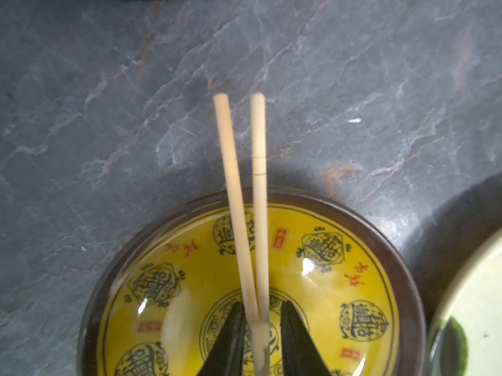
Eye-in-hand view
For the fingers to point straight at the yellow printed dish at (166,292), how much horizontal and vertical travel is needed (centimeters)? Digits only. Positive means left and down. [4.3, -0.6]
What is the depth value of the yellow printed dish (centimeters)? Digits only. 9.5
